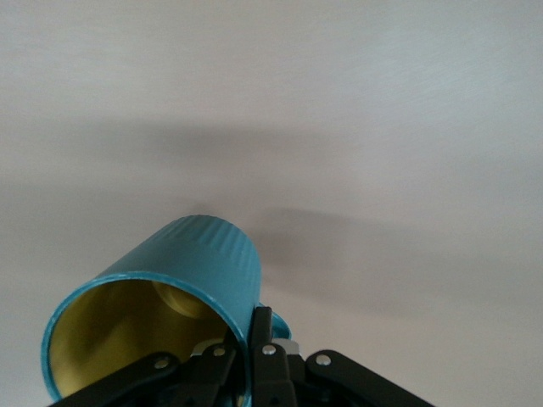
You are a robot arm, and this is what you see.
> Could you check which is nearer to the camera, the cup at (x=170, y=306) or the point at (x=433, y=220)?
the cup at (x=170, y=306)
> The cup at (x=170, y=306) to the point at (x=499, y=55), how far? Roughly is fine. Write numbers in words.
twenty-eight centimetres
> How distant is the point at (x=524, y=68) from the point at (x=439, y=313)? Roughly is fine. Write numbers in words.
nineteen centimetres
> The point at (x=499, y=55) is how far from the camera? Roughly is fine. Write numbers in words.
twenty-two centimetres
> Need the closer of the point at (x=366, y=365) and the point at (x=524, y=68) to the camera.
the point at (x=524, y=68)
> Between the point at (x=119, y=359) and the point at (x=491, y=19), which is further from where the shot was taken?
the point at (x=491, y=19)
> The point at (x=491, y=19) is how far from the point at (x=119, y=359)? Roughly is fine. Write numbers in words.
thirty centimetres
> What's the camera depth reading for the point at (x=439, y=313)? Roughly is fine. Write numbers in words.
twenty-seven centimetres
